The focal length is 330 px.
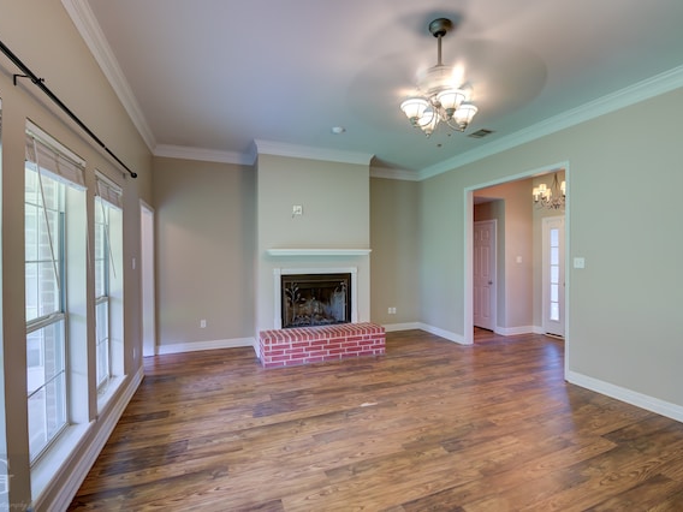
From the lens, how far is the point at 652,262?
2832mm

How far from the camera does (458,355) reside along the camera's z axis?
14.7ft

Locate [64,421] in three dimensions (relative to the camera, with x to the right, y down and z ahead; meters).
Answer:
(-1.73, 1.04, 2.12)

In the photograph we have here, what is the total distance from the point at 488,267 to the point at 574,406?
3402mm

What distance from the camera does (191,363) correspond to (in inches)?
166

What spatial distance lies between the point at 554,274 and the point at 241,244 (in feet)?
17.0

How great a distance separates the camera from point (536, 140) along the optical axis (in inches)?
150

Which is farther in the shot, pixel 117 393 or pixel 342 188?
pixel 342 188

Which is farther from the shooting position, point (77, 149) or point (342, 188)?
point (342, 188)

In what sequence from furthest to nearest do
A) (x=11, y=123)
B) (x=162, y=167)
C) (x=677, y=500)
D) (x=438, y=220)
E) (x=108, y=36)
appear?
1. (x=438, y=220)
2. (x=162, y=167)
3. (x=108, y=36)
4. (x=677, y=500)
5. (x=11, y=123)

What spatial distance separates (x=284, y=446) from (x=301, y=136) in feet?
11.0

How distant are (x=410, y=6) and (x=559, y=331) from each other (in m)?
5.47

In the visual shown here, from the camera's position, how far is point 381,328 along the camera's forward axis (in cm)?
458

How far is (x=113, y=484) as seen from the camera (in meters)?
2.01

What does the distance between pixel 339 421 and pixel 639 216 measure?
3.19 metres

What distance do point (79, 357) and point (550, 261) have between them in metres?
6.32

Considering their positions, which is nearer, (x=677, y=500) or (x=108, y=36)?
(x=677, y=500)

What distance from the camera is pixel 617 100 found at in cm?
301

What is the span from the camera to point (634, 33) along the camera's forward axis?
2181mm

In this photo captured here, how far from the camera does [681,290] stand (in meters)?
2.66

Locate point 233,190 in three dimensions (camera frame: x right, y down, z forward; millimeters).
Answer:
(-1573, -964, 4917)

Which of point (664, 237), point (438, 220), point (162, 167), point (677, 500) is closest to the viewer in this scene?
point (677, 500)

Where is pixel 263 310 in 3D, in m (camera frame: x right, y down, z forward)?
(-1.04, 0.74, 4.52)
